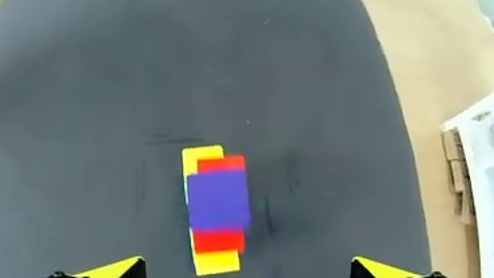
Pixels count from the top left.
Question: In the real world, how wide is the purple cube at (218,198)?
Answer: 4 centimeters

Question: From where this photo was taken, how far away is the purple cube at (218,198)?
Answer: 17 centimeters

